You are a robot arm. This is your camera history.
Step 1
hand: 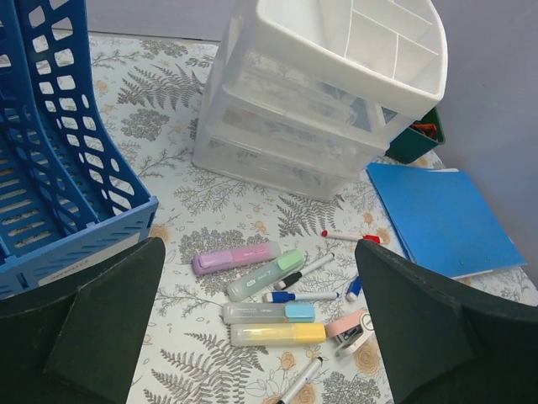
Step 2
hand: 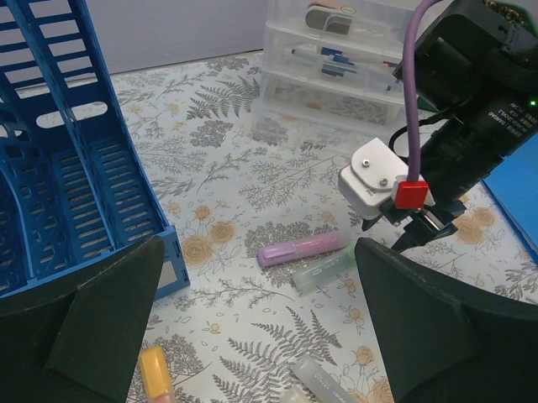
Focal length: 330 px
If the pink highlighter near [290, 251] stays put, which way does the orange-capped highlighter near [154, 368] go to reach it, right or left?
right
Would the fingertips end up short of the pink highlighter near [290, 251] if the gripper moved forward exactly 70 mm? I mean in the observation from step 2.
Yes
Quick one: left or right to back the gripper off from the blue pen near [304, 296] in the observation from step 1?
left
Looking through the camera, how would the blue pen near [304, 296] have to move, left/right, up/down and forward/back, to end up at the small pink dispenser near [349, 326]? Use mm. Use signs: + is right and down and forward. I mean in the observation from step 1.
[54, 34, -14]
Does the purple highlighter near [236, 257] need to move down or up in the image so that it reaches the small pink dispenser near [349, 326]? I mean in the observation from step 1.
down
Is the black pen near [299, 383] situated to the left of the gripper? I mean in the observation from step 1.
No
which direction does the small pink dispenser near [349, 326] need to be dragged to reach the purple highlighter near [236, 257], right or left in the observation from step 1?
left
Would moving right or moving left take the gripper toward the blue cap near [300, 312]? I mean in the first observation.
right
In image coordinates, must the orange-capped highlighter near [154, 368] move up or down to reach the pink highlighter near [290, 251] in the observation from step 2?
up
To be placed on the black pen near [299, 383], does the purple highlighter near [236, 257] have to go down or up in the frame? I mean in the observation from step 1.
down
